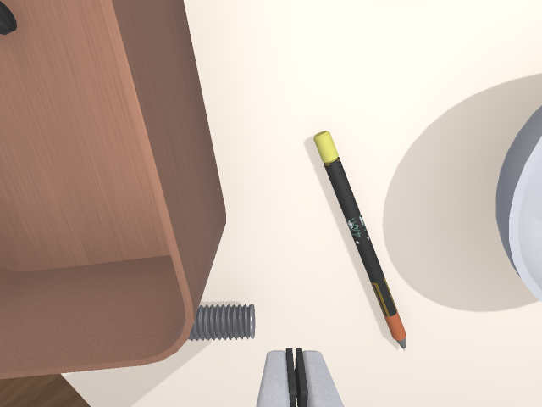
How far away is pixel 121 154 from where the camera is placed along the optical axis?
5.72 inches

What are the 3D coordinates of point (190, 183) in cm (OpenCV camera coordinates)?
(-2.5, -0.6, 10.7)

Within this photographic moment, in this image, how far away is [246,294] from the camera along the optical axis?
173 millimetres

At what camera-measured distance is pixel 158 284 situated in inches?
5.51

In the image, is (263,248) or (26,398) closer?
(263,248)

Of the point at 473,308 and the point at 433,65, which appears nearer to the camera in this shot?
the point at 433,65

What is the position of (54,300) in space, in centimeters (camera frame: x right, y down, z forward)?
(-8.7, 3.9, 14.0)

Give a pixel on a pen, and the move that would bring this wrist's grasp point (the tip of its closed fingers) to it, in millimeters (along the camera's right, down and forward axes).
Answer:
(359,233), offset (31, -40, 36)

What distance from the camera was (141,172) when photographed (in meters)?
0.148

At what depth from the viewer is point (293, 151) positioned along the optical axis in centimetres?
14.7

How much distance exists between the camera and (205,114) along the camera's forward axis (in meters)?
0.139

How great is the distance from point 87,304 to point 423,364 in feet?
0.553

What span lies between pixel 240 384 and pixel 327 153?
0.457 ft

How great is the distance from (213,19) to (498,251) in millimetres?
160

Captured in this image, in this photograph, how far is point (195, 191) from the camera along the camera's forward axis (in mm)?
111

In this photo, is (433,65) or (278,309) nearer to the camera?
(433,65)

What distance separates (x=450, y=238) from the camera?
0.526 feet

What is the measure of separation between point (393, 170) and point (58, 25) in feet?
0.464
